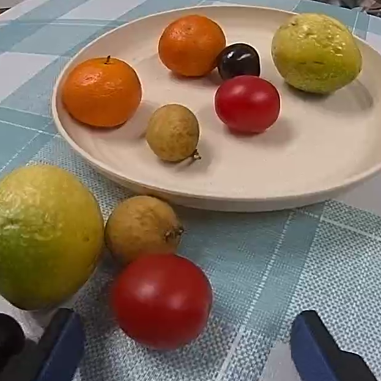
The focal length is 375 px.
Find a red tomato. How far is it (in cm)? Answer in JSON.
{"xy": [162, 301], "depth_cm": 11.3}
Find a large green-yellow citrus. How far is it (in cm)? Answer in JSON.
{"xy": [39, 237], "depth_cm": 11.5}
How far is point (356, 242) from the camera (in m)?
0.154
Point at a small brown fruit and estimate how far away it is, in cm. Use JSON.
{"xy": [142, 228], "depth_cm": 13.6}
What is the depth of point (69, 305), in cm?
14.4
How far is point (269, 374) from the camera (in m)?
0.123
